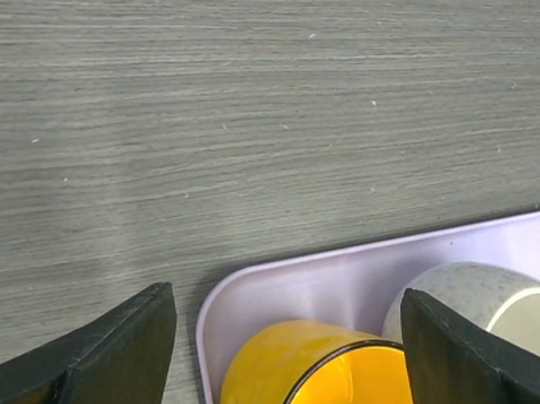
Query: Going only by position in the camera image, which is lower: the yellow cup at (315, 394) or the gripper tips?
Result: the yellow cup at (315, 394)
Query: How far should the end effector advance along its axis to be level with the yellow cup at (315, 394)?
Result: approximately 2.9 cm
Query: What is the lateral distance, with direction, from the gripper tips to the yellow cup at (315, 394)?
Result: 1.4 cm right
